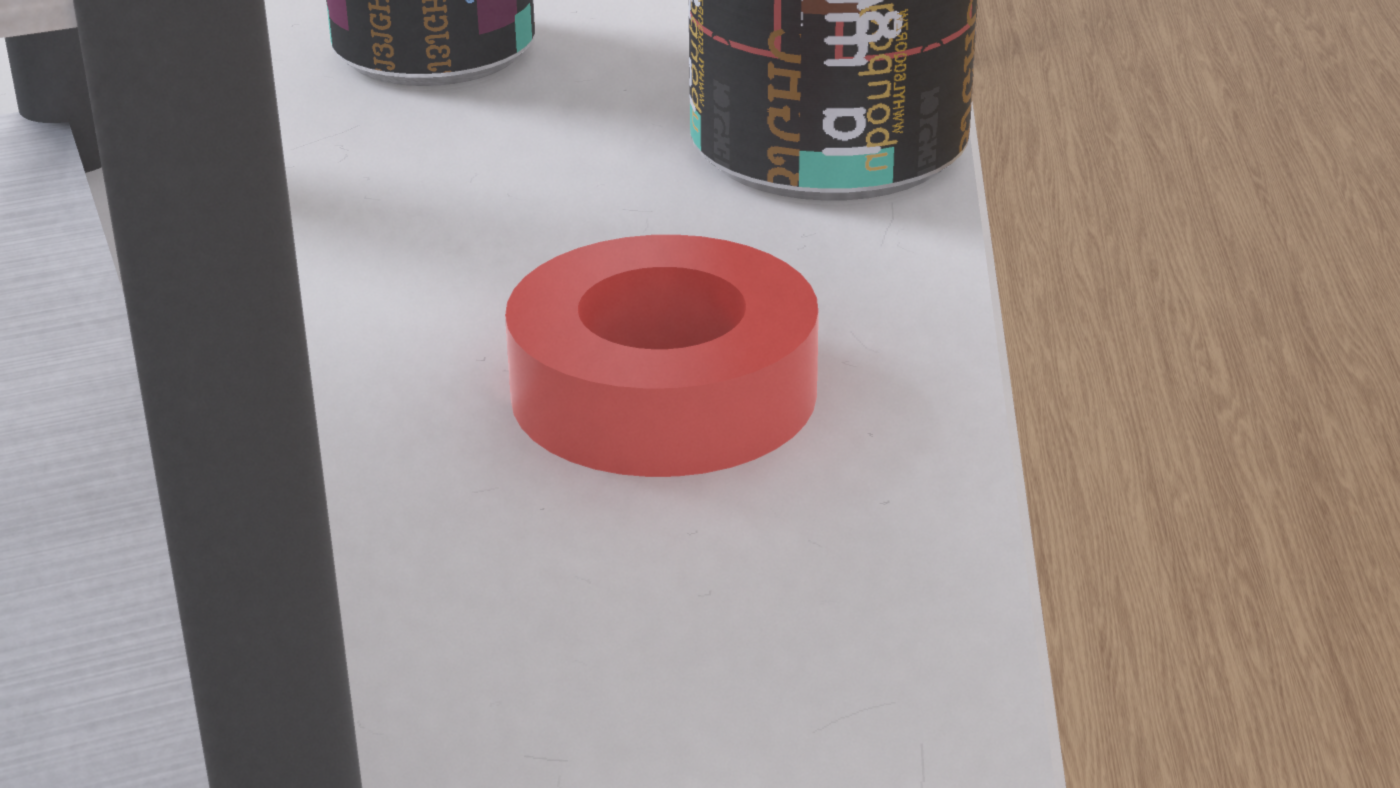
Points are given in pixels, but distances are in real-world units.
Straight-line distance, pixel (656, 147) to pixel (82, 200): 134 mm.
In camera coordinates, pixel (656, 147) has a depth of 515 mm.
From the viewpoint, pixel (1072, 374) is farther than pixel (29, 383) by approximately 1476 mm.
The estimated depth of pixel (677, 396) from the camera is 386 mm.
